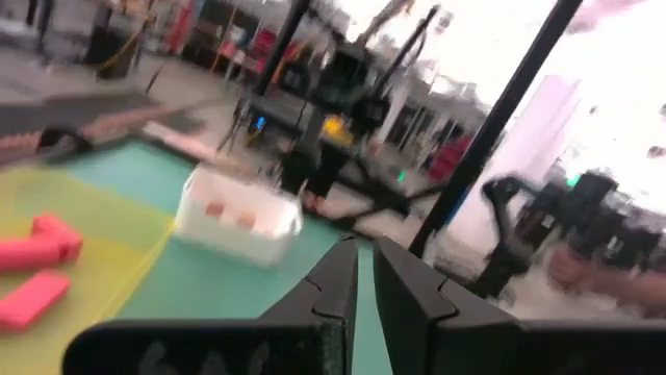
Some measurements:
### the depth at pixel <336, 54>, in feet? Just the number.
1.8

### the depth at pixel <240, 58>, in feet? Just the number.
15.5

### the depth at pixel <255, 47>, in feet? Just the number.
15.3

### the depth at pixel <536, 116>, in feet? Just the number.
12.1

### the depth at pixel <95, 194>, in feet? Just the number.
1.4

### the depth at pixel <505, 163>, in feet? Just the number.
12.7

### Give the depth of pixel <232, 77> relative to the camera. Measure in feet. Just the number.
16.0

